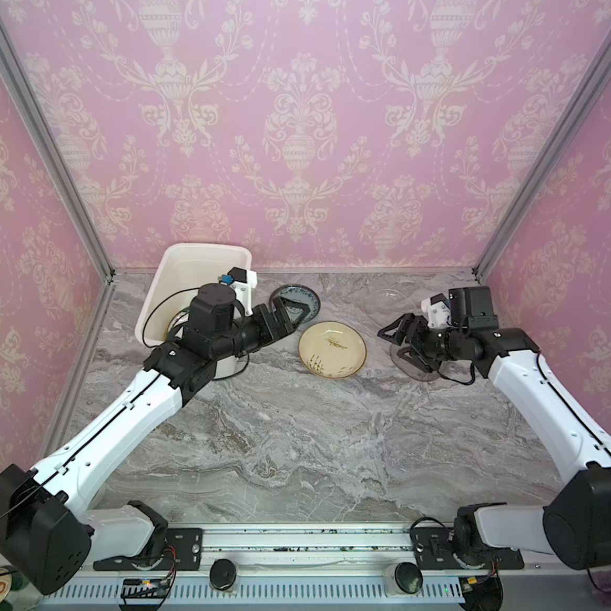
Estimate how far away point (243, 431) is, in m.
0.909
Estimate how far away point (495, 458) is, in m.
0.869
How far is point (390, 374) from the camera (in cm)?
100.2
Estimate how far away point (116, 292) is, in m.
1.207
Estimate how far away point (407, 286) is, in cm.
120.1
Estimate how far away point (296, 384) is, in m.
0.990
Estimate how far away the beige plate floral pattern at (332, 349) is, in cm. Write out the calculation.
True size: about 17.6 cm
Endpoints: (298, 349), (366, 349)
Size in pixels = 366 - 298 = 68 px
Focal length: about 390 px
Depth = focal length * true size / size in pixels = 390 * 17.6 / 68 = 100.9 cm
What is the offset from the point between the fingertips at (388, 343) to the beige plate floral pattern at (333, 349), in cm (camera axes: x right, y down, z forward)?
-8.6, 3.7, 21.5
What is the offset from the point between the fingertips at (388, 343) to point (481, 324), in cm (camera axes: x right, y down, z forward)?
9.6, -4.8, -19.2
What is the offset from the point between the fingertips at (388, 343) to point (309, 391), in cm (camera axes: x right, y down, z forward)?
-15.6, 13.5, 14.4
